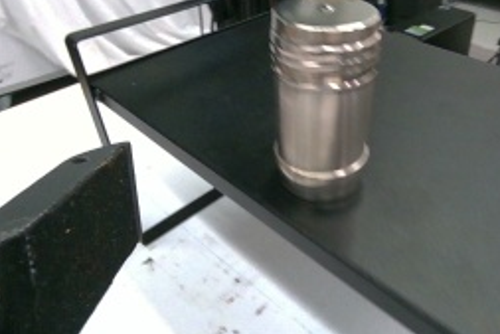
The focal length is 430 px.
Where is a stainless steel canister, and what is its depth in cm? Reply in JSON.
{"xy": [327, 24], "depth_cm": 14.6}
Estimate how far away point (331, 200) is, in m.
0.190
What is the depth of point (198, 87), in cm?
27.5
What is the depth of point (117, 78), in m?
0.288
